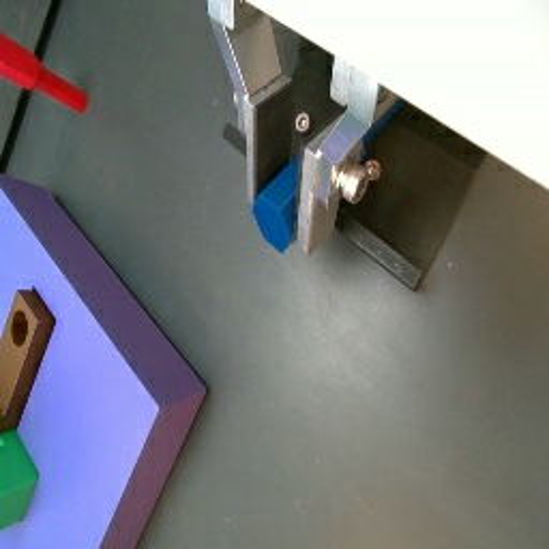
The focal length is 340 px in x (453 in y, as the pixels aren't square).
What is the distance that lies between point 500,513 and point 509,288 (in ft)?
0.284

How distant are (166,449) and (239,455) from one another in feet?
0.162

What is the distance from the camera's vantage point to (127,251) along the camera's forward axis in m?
0.282

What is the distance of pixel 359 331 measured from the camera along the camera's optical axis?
203 millimetres

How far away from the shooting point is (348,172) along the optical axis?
11.6 cm

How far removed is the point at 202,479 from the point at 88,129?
25.3cm

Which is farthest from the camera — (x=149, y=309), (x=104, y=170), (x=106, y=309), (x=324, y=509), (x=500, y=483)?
(x=104, y=170)

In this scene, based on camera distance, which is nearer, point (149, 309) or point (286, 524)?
point (286, 524)

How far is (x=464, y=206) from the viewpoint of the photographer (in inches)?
7.21

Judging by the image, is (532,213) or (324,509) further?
(324,509)

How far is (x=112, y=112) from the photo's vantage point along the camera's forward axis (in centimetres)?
29.8

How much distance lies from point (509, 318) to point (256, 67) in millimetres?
157

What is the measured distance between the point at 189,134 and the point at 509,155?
235 millimetres

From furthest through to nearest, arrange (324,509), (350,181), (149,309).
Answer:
1. (149,309)
2. (324,509)
3. (350,181)

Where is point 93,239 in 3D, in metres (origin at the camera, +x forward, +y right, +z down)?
(0.300, -0.157, -0.025)

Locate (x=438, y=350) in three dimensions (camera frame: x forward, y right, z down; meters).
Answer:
(0.185, 0.095, 0.031)

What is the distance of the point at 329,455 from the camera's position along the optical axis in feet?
0.677

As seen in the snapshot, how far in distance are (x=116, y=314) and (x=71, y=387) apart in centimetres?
4.6

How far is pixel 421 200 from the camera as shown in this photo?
0.186 meters

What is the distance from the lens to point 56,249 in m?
0.253

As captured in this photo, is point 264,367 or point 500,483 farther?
point 264,367

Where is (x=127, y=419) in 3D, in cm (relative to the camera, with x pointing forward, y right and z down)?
(20.3, -8.5, 6.5)

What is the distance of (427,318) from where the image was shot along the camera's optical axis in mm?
188
